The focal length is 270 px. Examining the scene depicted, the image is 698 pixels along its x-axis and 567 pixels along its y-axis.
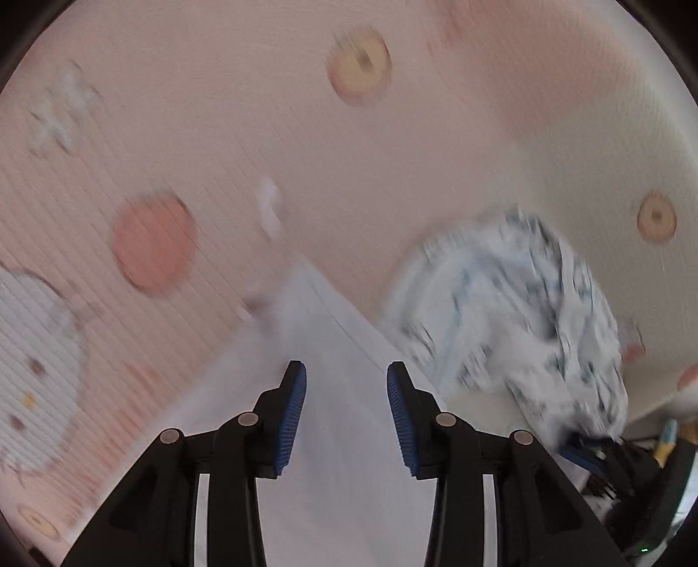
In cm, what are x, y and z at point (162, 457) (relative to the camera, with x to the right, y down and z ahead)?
(-5.3, 4.7, 5.3)

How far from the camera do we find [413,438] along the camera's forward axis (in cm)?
7.2

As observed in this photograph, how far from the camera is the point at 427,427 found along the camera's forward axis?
7.5cm

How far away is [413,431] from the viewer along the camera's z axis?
74 millimetres

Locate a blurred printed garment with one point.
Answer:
[524,314]

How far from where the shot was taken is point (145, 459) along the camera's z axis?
0.165ft

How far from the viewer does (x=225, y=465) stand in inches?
2.15

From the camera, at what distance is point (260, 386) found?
6.01 inches

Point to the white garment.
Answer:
(336, 340)

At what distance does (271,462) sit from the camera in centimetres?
6.2

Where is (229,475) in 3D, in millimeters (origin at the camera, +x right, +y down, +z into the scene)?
(-29, 45, 52)

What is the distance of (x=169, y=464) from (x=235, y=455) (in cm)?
2.1

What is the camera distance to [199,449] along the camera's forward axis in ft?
0.21
